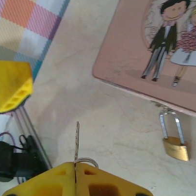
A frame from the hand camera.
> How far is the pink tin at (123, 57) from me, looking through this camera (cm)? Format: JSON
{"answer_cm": 25.5}
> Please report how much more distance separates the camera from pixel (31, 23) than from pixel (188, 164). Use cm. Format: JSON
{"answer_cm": 38.0}
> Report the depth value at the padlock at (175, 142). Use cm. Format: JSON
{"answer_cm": 24.7}
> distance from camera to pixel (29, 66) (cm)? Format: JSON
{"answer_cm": 17.0}
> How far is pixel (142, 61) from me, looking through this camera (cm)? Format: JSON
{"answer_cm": 23.3}
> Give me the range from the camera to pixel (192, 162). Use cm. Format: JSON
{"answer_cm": 25.0}
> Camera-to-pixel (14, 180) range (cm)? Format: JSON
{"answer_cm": 59.1}
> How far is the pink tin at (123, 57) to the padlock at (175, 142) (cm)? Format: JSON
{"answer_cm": 12.4}
